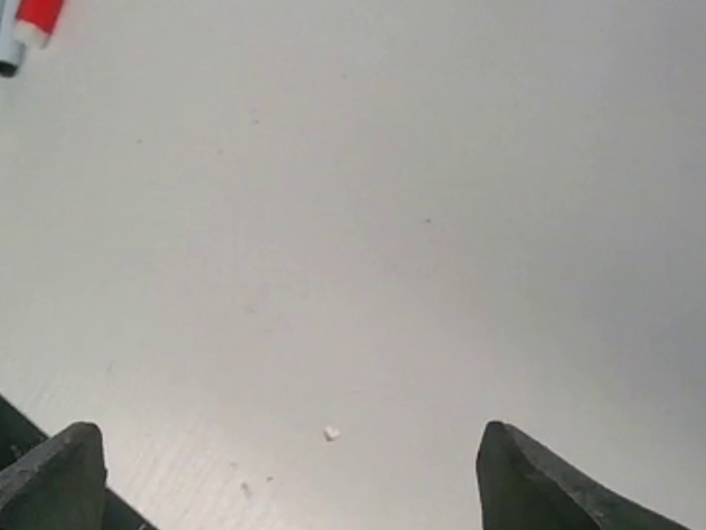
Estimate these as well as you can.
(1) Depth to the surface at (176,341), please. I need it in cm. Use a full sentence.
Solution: The surface at (176,341) has a depth from the camera of 31.7 centimeters.
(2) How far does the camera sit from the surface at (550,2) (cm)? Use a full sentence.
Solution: The distance from the camera to the surface at (550,2) is 29.5 centimeters.
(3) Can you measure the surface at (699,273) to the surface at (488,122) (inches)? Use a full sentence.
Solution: distance from the surface at (699,273) to the surface at (488,122) is roughly 3.3 inches
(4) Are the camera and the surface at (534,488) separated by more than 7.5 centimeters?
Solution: yes
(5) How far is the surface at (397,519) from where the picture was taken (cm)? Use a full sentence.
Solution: The surface at (397,519) has a depth from the camera of 27.9 centimeters.
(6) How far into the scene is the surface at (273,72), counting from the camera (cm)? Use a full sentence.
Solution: Along the camera's viewing axis, the surface at (273,72) is 32.4 centimeters out.
